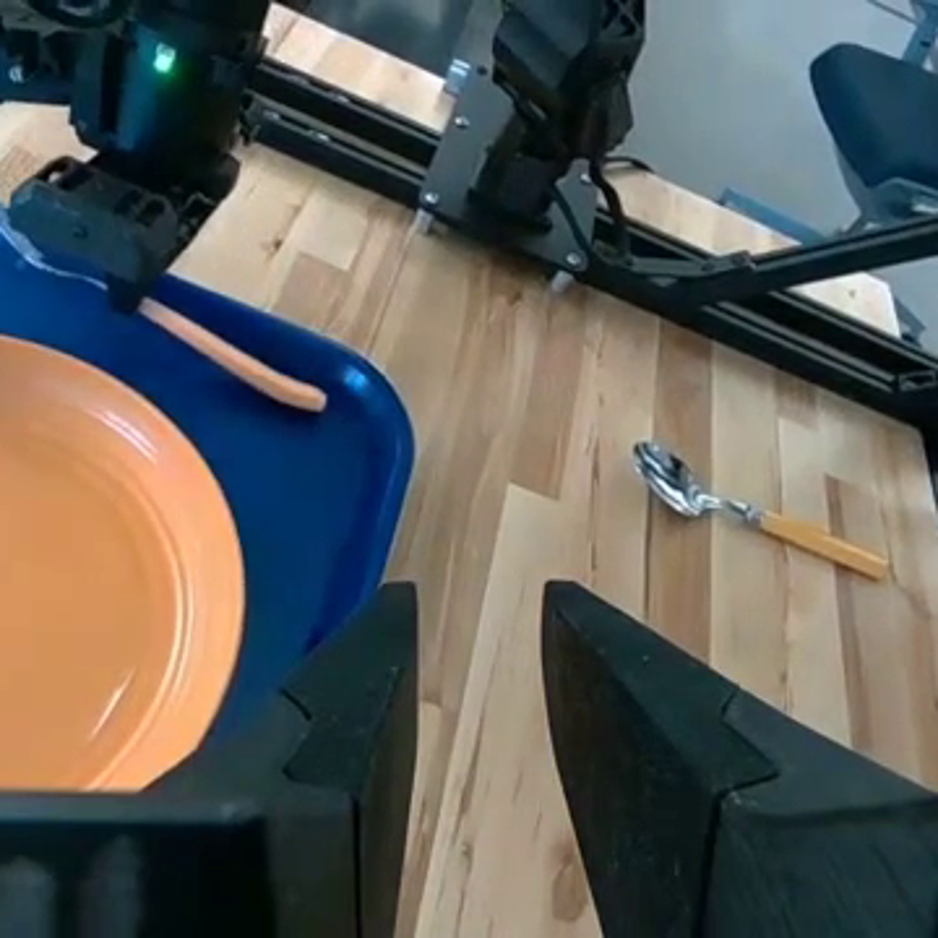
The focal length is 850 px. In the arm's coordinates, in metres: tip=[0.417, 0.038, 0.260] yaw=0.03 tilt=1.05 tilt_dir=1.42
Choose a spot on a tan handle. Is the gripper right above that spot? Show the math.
Tan handle: pixel (235, 363)
Going straight down, the gripper lands: below the image
Error right in the image ≈ -0.038 m
Error up in the image ≈ 0.275 m
Image right, in the arm's axes = (cos(yaw), sin(yaw)) = (cos(0.03), sin(0.03)) = (1.000, 0.030)
Image up, in the arm's axes = (-sin(yaw), cos(yaw)) = (-0.030, 1.000)
Move = error right × image right + error up × image up = -0.038 × (1.000, 0.030) + 0.275 × (-0.030, 1.000) = (-0.046, 0.274) m
Goal = tip + move = (0.417, 0.038) + (-0.046, 0.274) = (0.371, 0.312) m
Length of the move = √((-0.046)² + 0.274²) = 0.278 m
Lined up (within 0.02 m)? 0.278 ≥ 0.02, so no
